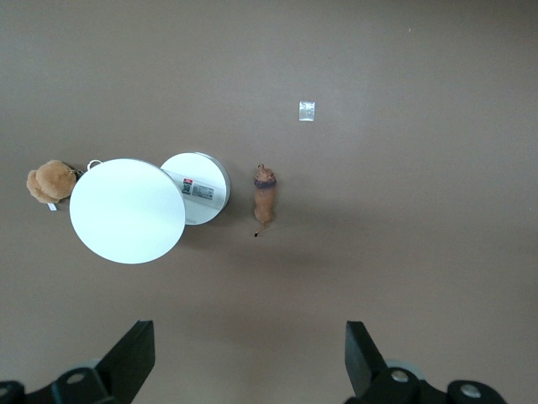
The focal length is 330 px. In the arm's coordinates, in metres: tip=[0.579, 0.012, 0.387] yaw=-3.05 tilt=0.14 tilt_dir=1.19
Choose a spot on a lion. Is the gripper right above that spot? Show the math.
Lion: pixel (266, 197)
Spot straight below the gripper: (280, 192)
Gap right in the picture ≈ -0.021 m
Gap up in the picture ≈ 0.001 m
Picture right, in the arm's axes = (cos(yaw), sin(yaw)) = (cos(-3.05), sin(-3.05)) = (-0.996, -0.091)
Picture up, in the arm's axes = (-sin(yaw), cos(yaw)) = (0.091, -0.996)
Move = gap right * picture right + gap up * picture up = -0.021 * (-0.996, -0.091) + 0.001 * (0.091, -0.996) = (0.021, 0.001) m
New position = tip + move = (0.579, 0.012) + (0.021, 0.001) = (0.600, 0.013) m
Length of the move = sqrt(0.021^2 + 0.001^2) = 0.021 m
Lined up (within 0.02 m)? 0.021 >= 0.02, so no
